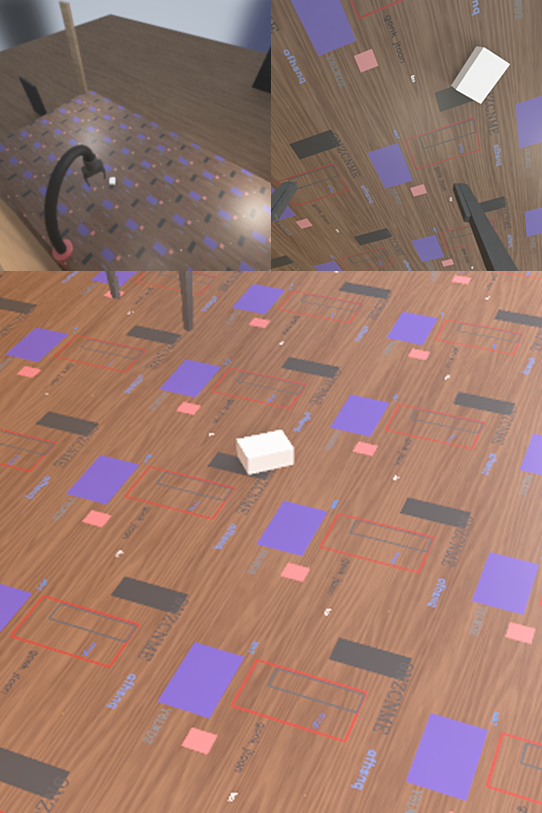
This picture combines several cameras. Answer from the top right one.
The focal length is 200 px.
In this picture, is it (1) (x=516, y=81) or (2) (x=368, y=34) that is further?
(1) (x=516, y=81)

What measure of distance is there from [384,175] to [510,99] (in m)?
0.17

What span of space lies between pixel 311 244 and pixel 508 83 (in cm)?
34.8

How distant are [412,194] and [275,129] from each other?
185 mm

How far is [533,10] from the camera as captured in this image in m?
0.18

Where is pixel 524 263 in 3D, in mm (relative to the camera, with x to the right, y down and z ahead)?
(207, 224, 362)

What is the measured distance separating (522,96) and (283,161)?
0.922ft

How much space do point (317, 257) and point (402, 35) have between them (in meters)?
0.35

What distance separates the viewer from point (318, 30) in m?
0.18

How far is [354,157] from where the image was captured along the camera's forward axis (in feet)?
0.78

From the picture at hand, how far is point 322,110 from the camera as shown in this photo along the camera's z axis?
209mm

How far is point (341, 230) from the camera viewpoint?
0.964 feet

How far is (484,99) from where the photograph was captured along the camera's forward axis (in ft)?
0.72

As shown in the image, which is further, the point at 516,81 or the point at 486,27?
the point at 516,81

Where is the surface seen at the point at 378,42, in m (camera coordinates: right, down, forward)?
(-0.026, -0.086, 0.185)

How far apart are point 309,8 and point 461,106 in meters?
0.17

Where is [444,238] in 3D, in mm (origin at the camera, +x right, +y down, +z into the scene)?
(59, 162, 318)

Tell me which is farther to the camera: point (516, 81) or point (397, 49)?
point (516, 81)

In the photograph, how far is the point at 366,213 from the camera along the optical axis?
0.926 ft

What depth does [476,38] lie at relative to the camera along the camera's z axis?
0.19 meters

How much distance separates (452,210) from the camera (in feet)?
0.95
